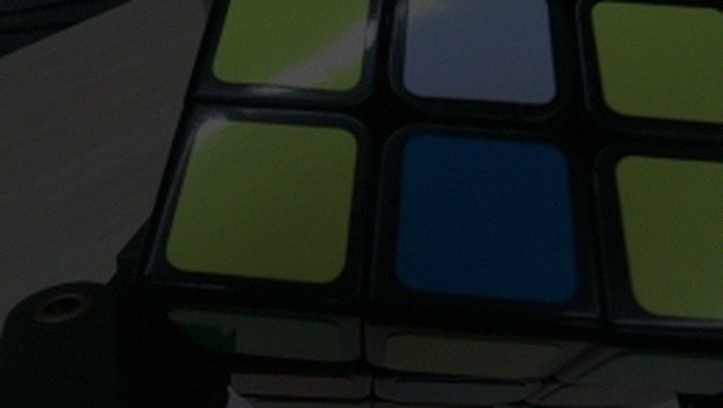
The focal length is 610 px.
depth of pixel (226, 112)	7.3 cm
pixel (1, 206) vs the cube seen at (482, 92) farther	Pixel (1, 206)
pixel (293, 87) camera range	7.4 cm
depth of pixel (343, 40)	7.7 cm
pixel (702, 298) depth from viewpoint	6.2 cm
